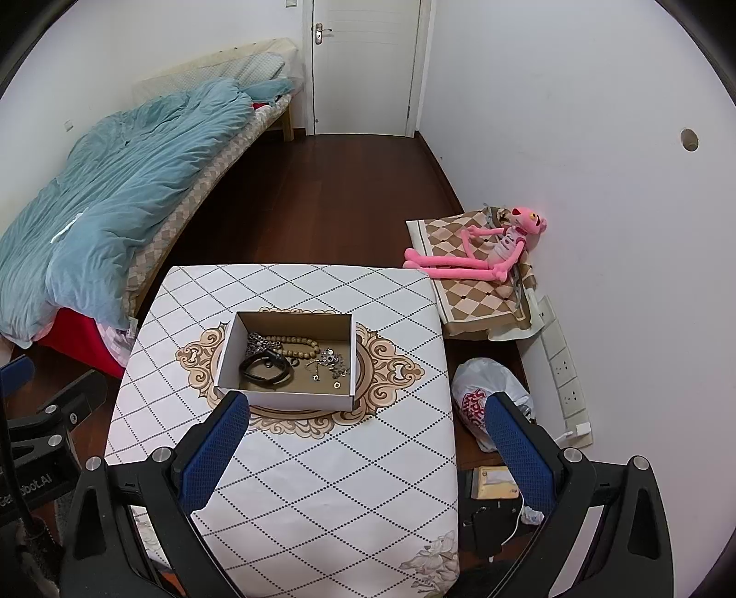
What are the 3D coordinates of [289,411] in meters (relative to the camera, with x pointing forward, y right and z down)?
(0.381, -0.110, 0.141)

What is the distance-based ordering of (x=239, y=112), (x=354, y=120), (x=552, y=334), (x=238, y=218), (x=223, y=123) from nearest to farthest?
1. (x=552, y=334)
2. (x=223, y=123)
3. (x=239, y=112)
4. (x=238, y=218)
5. (x=354, y=120)

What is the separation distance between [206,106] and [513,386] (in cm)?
180.4

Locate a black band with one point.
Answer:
[264,368]

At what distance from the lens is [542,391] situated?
2.348 ft

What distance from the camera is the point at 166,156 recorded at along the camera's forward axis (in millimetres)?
649

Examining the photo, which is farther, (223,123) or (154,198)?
(223,123)

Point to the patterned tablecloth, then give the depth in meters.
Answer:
[322, 483], 0.325 meters

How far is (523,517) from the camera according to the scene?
0.571 m

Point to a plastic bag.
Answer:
(486, 399)

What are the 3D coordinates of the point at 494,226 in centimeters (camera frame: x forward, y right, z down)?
(92.4, 46.6, -31.4)

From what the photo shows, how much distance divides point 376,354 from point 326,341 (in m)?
0.081

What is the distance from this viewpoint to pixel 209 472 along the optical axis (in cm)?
7.1

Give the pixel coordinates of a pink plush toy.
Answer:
(486, 253)

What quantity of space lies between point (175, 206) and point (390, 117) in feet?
6.733

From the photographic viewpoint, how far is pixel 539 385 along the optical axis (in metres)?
0.731

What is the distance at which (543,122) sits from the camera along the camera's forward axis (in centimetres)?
58.9

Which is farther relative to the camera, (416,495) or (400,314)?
(400,314)

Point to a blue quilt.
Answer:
[105, 192]

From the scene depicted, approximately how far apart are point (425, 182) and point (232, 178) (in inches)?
50.96

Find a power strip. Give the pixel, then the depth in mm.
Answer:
(566, 373), 607 mm

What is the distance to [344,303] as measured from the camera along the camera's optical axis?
19.59 inches

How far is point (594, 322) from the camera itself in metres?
0.517
